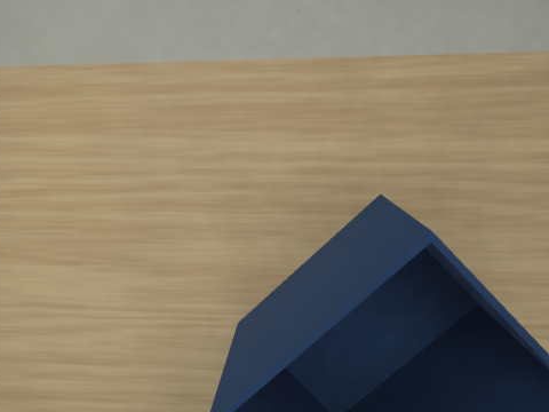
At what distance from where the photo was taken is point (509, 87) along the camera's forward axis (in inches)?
8.44

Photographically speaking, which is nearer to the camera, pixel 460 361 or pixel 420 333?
pixel 460 361

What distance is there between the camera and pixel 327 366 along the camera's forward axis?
237 millimetres

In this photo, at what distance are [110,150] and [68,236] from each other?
0.171 ft

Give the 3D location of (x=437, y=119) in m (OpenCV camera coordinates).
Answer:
(0.077, -0.041, 0.218)

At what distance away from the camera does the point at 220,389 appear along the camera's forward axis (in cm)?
17.3

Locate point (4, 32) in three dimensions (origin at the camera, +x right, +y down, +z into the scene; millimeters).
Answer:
(-136, -87, 222)

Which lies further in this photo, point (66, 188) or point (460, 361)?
point (66, 188)

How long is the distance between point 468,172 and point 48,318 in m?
0.23

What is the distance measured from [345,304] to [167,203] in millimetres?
121

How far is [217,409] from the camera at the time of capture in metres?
0.16

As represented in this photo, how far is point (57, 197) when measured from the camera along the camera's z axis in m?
0.23

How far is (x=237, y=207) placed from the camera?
229 mm

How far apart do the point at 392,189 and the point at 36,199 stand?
184 mm

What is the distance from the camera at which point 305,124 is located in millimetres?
221

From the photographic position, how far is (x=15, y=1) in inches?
8.63
